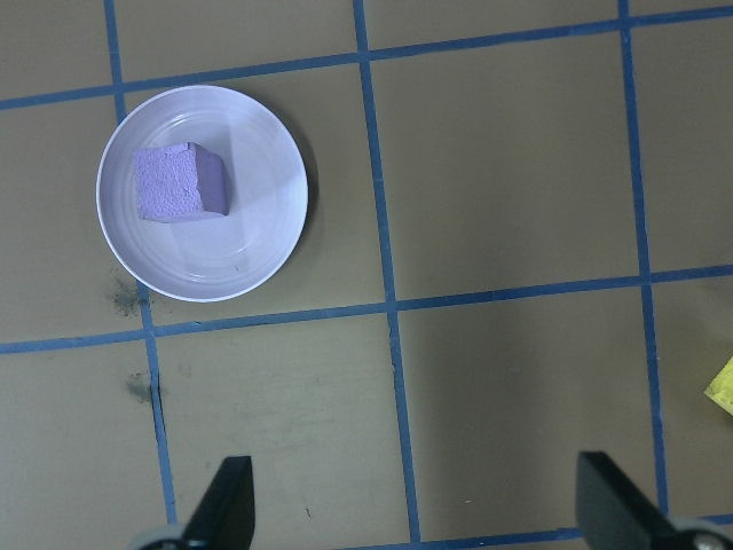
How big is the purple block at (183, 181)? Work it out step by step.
True span ≈ 7.7 cm
Opposite edges: (137, 185), (224, 179)
Apparent span = √((224 − 137)² + (185 − 179)²) = 87 px
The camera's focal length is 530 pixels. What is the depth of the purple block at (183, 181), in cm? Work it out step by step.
Distance = focal length × true span ÷ apparent span = 530 × 7.7 ÷ 87 = 46.9 cm
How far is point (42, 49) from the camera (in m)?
0.516
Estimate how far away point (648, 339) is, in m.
0.500
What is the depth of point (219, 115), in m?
0.502
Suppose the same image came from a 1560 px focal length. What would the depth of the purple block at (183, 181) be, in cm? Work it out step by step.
Distance = focal length × true span ÷ apparent span = 1560 × 7.7 ÷ 87 = 138.1 cm
